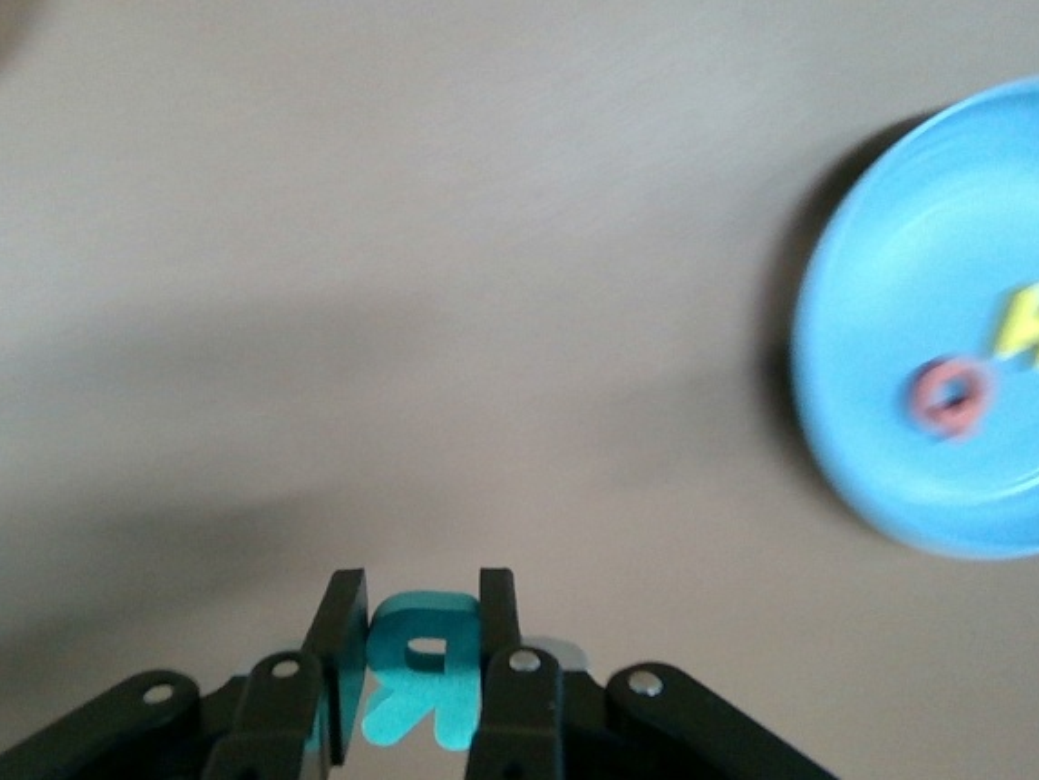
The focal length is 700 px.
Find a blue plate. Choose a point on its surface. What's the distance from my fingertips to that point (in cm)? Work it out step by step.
Where the fingertips would meet: pixel (422, 603), depth ≈ 16.4 cm
Blue plate: pixel (918, 345), depth ≈ 30.2 cm
Forward = object depth − fingertip depth = 30.2 − 16.4 = 13.8 cm
Right of the fingertips ≈ 20.6 cm
Down from the fingertips ≈ -6.1 cm
Straight-line distance = √(forward² + right² + down²) = √(13.8² + 20.6² + (-6.1)²) = 25.5 cm
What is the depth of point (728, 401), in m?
0.31
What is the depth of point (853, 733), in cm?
33.9
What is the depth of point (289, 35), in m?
0.27
